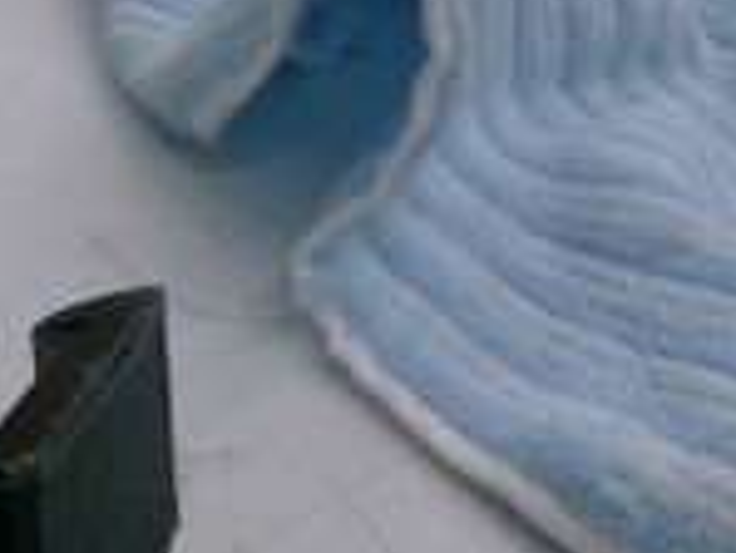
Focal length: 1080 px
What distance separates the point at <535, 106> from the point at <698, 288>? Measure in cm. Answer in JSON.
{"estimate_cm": 6.0}

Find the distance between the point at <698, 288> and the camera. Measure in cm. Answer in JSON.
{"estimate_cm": 21.3}

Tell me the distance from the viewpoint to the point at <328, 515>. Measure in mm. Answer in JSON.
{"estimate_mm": 161}

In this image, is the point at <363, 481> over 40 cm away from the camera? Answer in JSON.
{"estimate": false}

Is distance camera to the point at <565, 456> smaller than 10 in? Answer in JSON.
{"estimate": true}

